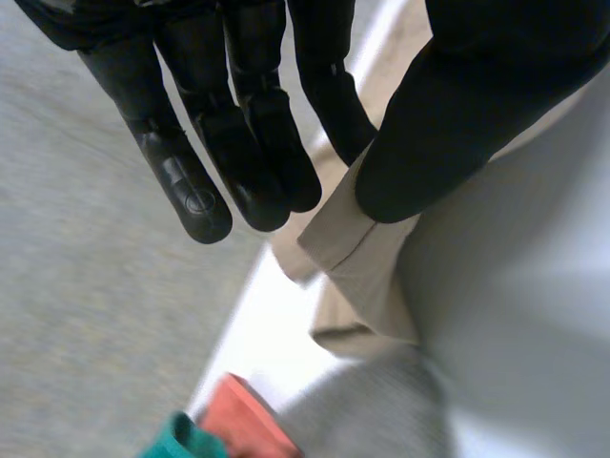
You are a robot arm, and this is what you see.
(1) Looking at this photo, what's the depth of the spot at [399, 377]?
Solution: 218 millimeters
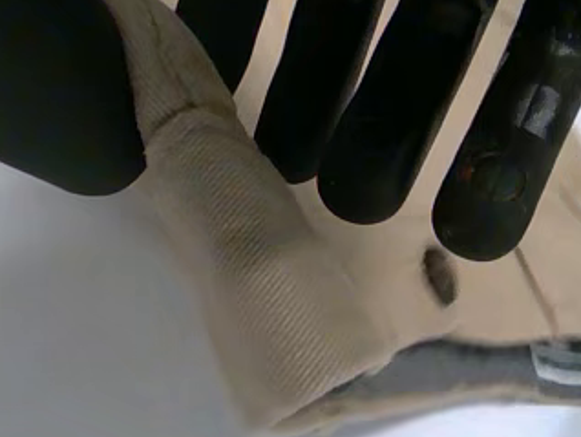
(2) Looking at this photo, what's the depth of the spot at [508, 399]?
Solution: 314 millimeters
